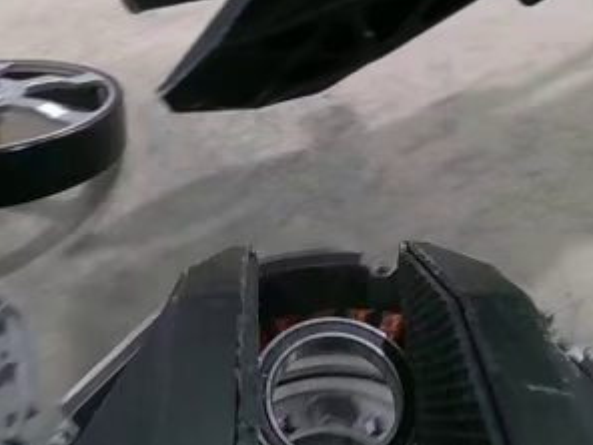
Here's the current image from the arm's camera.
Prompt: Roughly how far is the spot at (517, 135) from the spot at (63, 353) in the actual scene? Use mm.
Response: 125mm.

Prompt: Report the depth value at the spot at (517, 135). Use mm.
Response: 206mm.

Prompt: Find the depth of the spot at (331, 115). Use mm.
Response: 223mm.

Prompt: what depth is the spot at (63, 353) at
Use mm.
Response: 172mm.

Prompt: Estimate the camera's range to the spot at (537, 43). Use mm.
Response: 235mm.

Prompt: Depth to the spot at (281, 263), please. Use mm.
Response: 130mm.

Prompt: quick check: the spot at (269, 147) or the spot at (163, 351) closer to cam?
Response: The spot at (163, 351).

